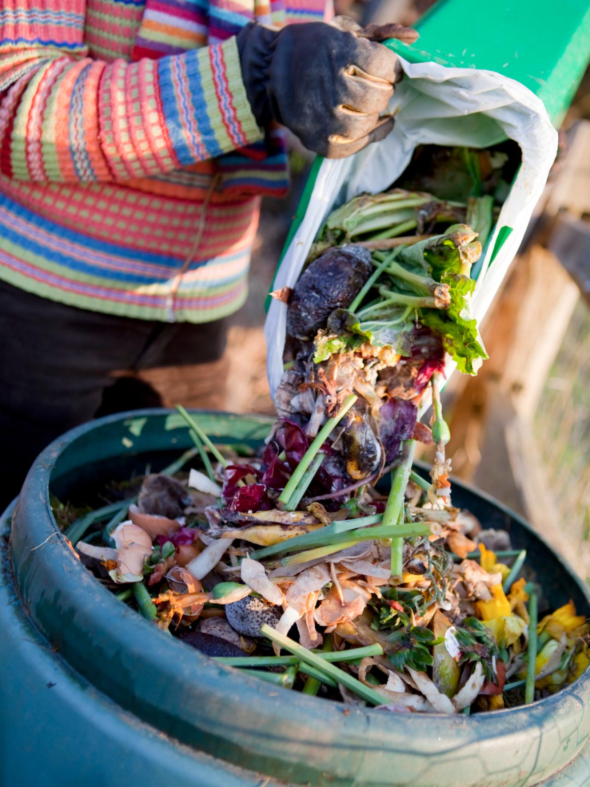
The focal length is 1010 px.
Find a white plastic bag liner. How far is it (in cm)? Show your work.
Pixel: (437, 124)
Edges: (264, 327), (528, 91)
Apparent size = √((528 - 264)² + (327 - 91)²) = 354 px
Physical size ≈ 31.8 cm
Distance = focal length × physical size / apparent size = 1010 × 31.8 / 354 = 90.7 cm
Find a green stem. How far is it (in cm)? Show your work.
Pixel: (293, 659)
Edges: (213, 659), (381, 652)
Apparent size = √((381 - 213)² + (659 - 652)²) = 168 px
Physical size ≈ 12.5 cm
Distance = focal length × physical size / apparent size = 1010 × 12.5 / 168 = 75.1 cm
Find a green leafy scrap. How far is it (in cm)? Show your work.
Pixel: (362, 334)
Edges: (315, 338), (411, 329)
Apparent size = √((411 - 315)² + (338 - 329)²) = 96 px
Physical size ≈ 8.1 cm
Distance = focal length × physical size / apparent size = 1010 × 8.1 / 96 = 85.2 cm
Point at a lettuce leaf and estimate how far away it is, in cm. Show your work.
Pixel: (458, 325)
Edges: (446, 273), (468, 374)
Apparent size = √((468 - 446)² + (374 - 273)²) = 103 px
Physical size ≈ 8.4 cm
Distance = focal length × physical size / apparent size = 1010 × 8.4 / 103 = 82.4 cm
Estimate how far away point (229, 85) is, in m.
0.91
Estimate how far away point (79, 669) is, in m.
0.69
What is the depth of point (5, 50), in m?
0.89
